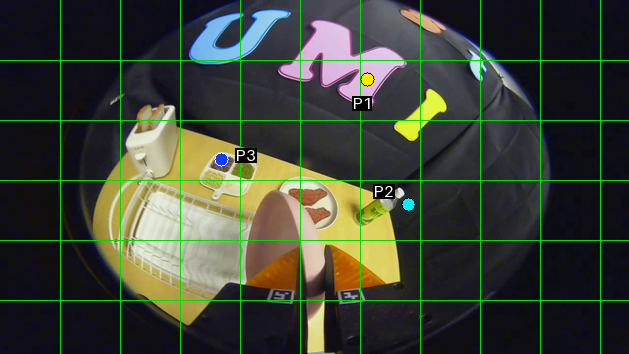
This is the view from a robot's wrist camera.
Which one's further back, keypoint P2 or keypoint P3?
keypoint P2
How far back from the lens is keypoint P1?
16.2 inches
